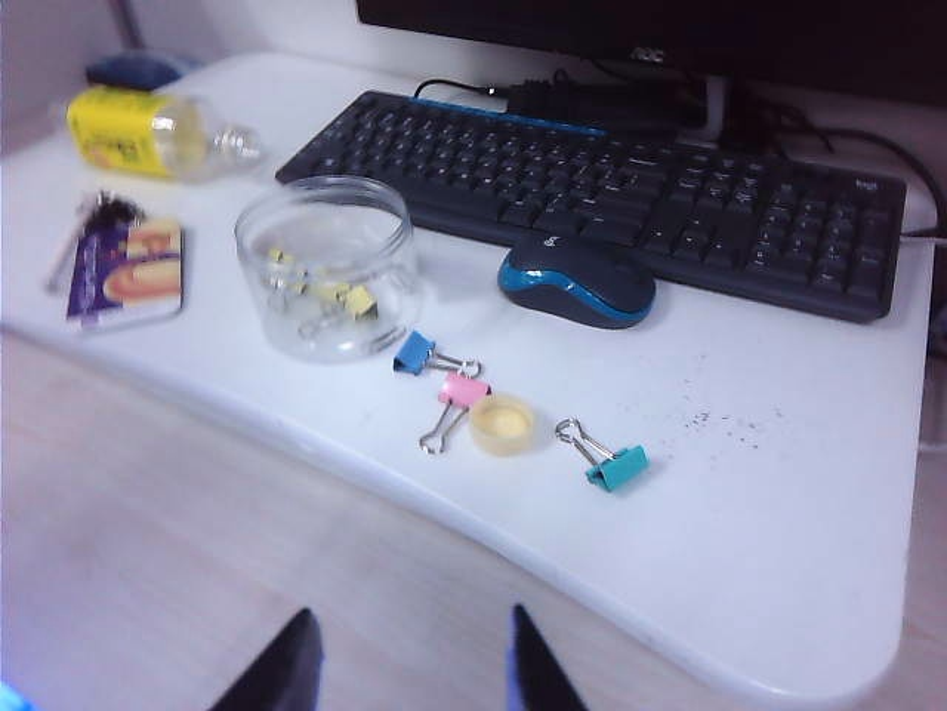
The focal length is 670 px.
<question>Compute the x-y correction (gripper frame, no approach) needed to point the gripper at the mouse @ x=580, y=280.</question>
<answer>2.4 inches to the right / 3.4 inches down</answer>
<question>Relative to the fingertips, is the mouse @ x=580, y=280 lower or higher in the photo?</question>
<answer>higher</answer>
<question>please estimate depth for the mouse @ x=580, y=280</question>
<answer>15.5 inches</answer>
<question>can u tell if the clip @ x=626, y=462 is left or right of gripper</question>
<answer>right</answer>
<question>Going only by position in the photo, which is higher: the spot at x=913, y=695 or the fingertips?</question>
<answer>the fingertips</answer>
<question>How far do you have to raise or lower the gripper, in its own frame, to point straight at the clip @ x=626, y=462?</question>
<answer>5.0 inches down</answer>
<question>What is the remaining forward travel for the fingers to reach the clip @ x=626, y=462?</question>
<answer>7.1 inches</answer>
